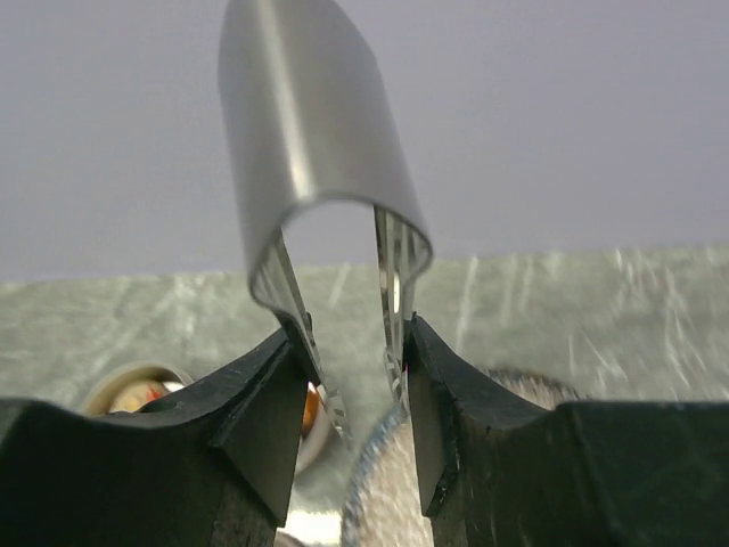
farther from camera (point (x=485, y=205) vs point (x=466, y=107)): point (x=485, y=205)
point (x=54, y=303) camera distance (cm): 55
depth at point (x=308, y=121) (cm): 7
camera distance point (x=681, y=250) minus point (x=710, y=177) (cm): 8
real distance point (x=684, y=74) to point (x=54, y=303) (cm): 70
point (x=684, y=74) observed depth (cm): 34
